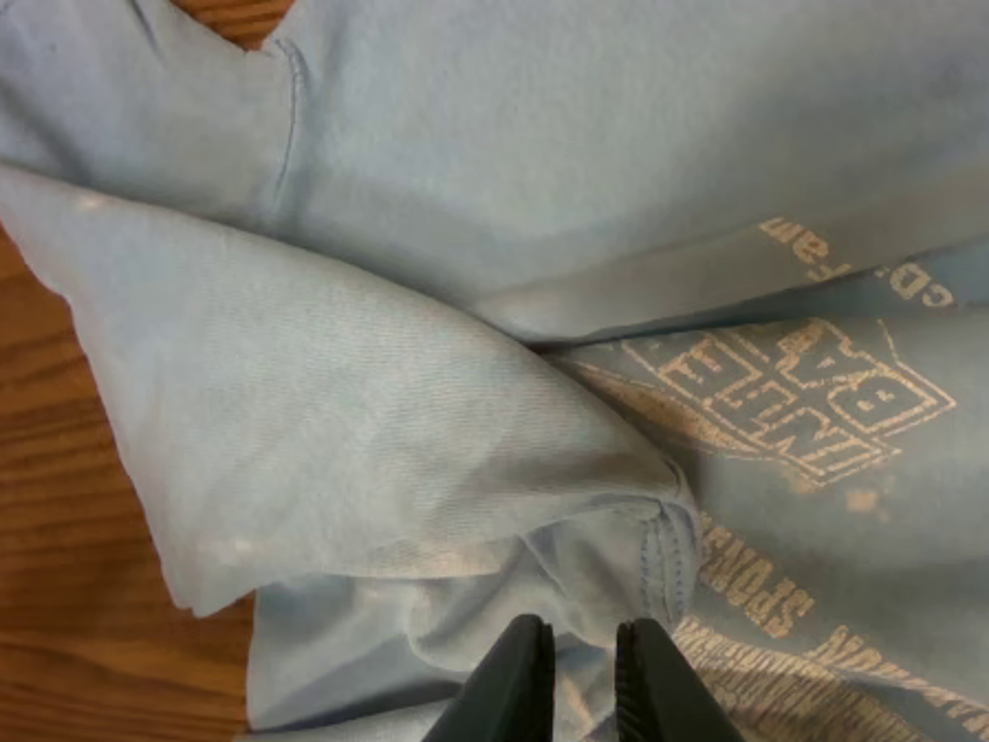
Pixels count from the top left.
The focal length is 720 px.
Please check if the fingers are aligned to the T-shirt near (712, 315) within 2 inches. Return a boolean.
true
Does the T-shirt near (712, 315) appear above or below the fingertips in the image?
above
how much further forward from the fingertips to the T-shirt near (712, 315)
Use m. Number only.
0.07
